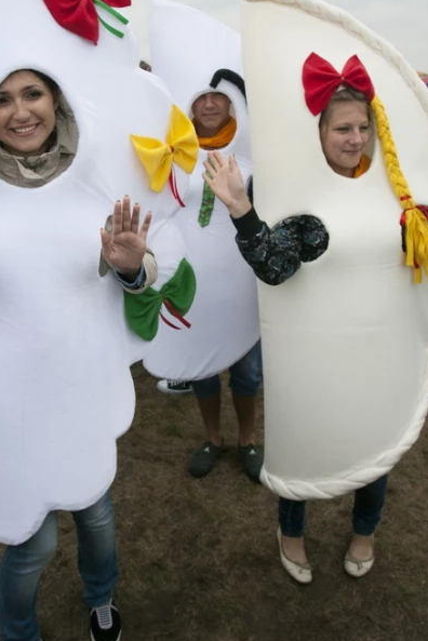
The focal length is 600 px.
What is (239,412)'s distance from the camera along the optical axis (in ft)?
9.32

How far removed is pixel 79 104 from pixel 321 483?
52.1 inches

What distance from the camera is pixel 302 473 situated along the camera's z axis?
196 cm

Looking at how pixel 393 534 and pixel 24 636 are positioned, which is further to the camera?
pixel 393 534

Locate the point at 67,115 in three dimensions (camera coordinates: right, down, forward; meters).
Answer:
(-0.37, -0.52, 1.47)

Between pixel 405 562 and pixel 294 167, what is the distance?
1.56 metres

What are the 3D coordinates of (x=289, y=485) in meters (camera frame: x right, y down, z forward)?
(0.23, 0.51, 1.99)

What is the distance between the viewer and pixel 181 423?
3.29 m

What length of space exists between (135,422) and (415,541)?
1488mm

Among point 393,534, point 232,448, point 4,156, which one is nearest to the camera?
point 4,156

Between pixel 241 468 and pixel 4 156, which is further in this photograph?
pixel 241 468

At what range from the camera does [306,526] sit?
2.55 m

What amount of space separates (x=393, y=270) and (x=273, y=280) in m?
0.38

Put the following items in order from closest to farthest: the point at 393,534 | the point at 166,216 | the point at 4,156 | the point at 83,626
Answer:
the point at 4,156, the point at 166,216, the point at 83,626, the point at 393,534

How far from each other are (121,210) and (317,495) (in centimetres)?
110

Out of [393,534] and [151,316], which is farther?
[393,534]

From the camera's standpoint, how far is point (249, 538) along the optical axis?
8.18 ft

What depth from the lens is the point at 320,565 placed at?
2.37 meters

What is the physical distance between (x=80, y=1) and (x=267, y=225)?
2.64ft

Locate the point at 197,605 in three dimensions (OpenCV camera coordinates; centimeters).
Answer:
(-6, 98, 221)

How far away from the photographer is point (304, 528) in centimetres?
232

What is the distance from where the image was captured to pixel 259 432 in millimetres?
3183

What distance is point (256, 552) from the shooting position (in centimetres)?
243
